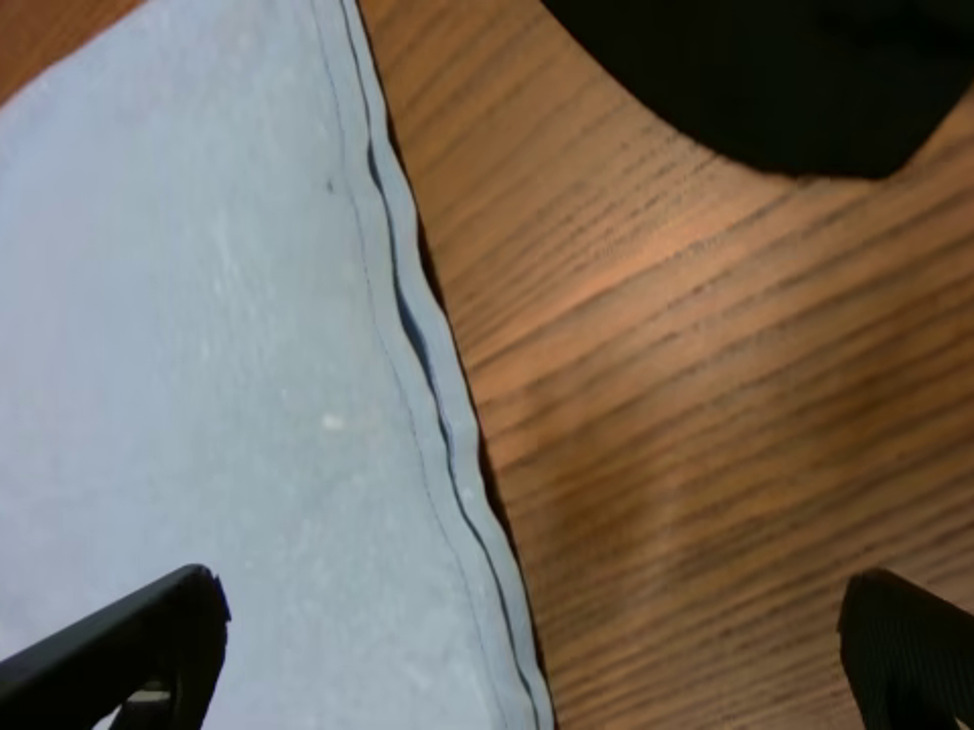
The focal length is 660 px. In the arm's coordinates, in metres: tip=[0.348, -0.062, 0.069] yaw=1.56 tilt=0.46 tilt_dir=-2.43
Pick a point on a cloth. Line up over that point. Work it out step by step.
Cloth: pixel (179, 402)
Spot straight below the gripper: (628, 471)
Offset right in the picture ≈ -0.150 m
Offset up in the picture ≈ 0.010 m
Picture right, in the arm's axes = (cos(yaw), sin(yaw)) = (cos(1.56), sin(1.56)) = (0.011, 1.000)
Picture up, in the arm's axes = (-sin(yaw), cos(yaw)) = (-1.000, 0.011)
Move = offset right × picture right + offset up × picture up = -0.150 × (0.011, 1.000) + 0.010 × (-1.000, 0.011) = (-0.012, -0.150) m
Target = tip + move = (0.348, -0.062) + (-0.012, -0.150) = (0.336, -0.212) m
Distance to move = √((-0.012)² + (-0.150)²) = 0.150 m
Lined up already (within 0.02 m)? 0.150 ≥ 0.02, so no
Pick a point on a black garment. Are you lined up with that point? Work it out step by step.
Black garment: pixel (810, 84)
Spot straight below the gripper: (628, 471)
Offset right in the picture ≈ 0.040 m
Offset up in the picture ≈ 0.090 m
Picture right, in the arm's axes = (cos(yaw), sin(yaw)) = (cos(1.56), sin(1.56)) = (0.011, 1.000)
Picture up, in the arm's axes = (-sin(yaw), cos(yaw)) = (-1.000, 0.011)
Move = offset right × picture right + offset up × picture up = 0.040 × (0.011, 1.000) + 0.090 × (-1.000, 0.011) = (-0.090, 0.041) m
Target = tip + move = (0.348, -0.062) + (-0.090, 0.041) = (0.258, -0.021) m
Distance to move = √((-0.090)² + 0.041²) = 0.099 m
Lined up (within 0.02 m)? 0.099 ≥ 0.02, so no
